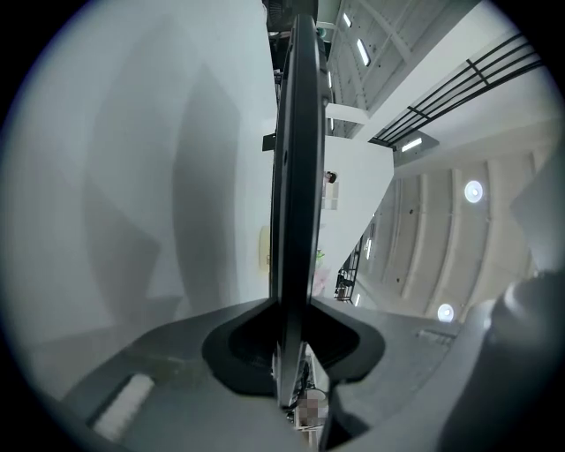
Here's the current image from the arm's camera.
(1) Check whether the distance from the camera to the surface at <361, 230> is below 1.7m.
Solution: no
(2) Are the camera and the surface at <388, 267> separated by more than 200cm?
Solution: yes
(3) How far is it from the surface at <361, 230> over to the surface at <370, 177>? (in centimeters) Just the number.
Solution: 140.1
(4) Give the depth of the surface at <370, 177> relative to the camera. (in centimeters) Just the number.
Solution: 291.0
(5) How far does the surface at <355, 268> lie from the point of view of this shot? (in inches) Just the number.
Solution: 186.1
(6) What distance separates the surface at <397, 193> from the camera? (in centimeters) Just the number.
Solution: 482.9
